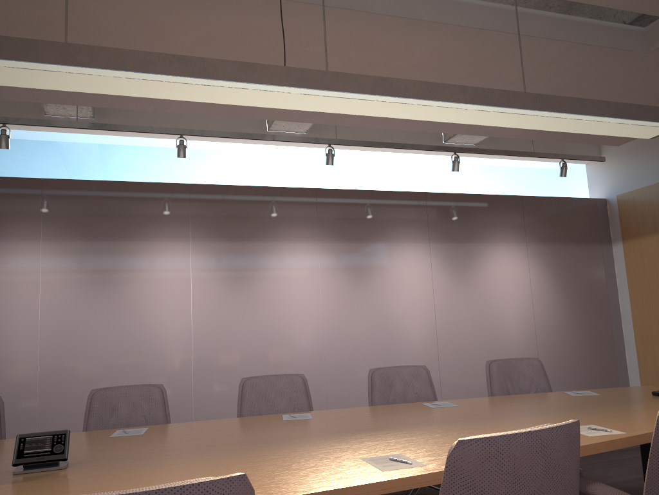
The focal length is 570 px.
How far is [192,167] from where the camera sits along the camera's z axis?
707 centimetres

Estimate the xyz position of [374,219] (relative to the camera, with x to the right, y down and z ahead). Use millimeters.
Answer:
(580, -363, 7398)

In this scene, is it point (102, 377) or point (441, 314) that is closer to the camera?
point (102, 377)

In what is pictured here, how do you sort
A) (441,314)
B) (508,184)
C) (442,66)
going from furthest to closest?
(508,184), (441,314), (442,66)

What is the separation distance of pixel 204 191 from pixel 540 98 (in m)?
4.37

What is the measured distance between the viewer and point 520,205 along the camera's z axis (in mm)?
8190

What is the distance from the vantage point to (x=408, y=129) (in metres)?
5.43

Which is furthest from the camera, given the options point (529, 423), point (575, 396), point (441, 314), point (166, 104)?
point (441, 314)

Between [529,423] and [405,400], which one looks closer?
[529,423]

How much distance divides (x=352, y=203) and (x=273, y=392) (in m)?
3.76

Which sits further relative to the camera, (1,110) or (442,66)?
(1,110)

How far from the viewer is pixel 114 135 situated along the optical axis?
22.4ft

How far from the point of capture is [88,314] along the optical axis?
6121mm

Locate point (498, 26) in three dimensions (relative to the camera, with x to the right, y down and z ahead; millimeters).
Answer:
(1094, -1427, 3695)

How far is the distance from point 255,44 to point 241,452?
99.5 inches

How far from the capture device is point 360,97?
9.58 ft

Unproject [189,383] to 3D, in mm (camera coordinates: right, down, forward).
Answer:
(-1556, 1506, 6344)

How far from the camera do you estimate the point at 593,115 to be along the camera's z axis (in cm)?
342

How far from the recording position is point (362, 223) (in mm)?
7336

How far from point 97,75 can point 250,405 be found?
2.35 m

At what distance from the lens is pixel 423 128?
17.8 ft

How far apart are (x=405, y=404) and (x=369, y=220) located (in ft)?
13.0

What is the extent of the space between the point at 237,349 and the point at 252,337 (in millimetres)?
219
